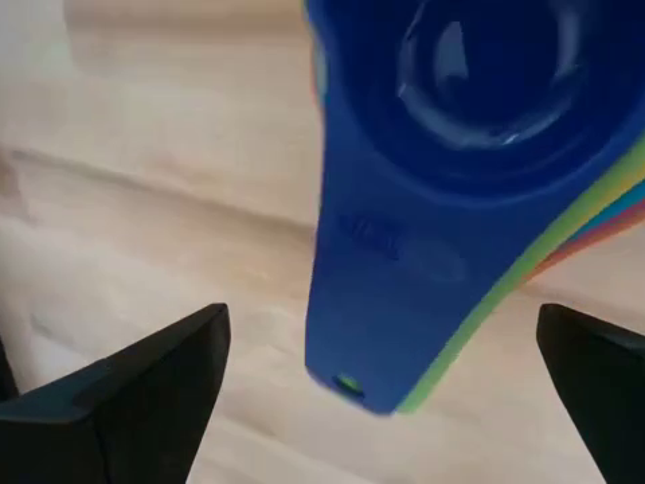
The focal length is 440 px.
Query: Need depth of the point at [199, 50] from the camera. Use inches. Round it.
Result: About 7 inches from the camera.
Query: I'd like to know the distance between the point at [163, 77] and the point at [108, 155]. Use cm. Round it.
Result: Looks like 6 centimetres.
